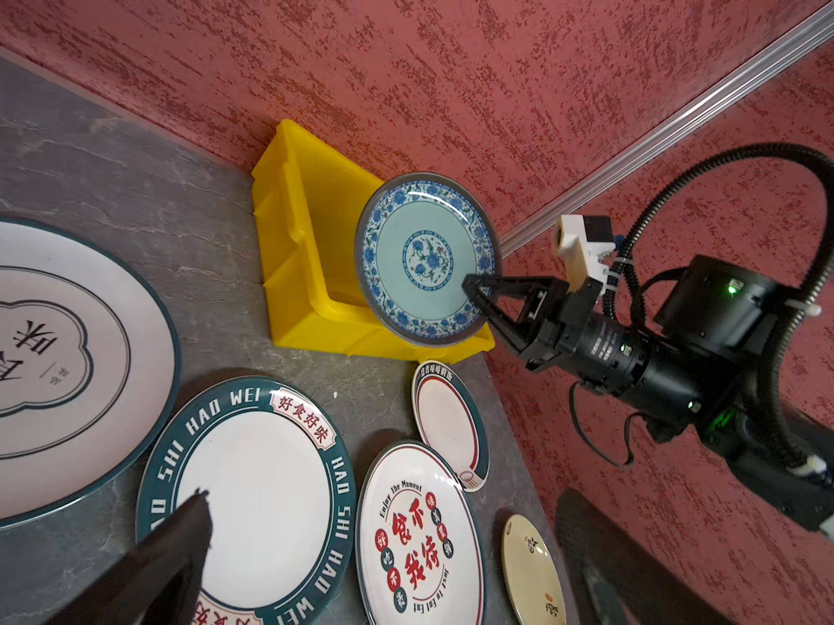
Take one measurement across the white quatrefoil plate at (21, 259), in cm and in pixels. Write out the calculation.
Actual size ~ 18.3 cm
Opposite edges: (33, 222), (33, 520)
Size in the image = 520 - 222 = 298 px
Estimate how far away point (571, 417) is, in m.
0.711
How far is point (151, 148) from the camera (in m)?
0.374
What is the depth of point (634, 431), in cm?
63.9
